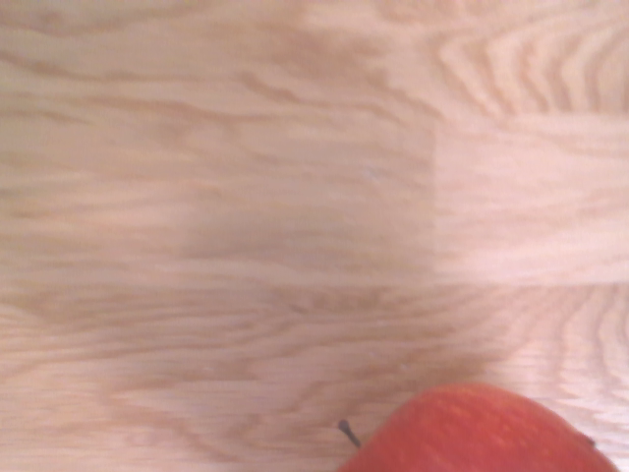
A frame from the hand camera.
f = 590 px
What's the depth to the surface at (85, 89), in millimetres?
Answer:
Close to 170 millimetres.
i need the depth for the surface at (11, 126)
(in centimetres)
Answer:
It's 17.1 centimetres away.
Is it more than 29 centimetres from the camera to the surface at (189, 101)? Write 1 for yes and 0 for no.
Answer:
0
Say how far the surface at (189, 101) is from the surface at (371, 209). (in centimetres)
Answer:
Straight line: 6.1 centimetres.
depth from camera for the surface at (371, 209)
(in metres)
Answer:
Depth: 0.173 metres.
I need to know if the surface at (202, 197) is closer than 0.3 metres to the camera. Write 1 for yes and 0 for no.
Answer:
1
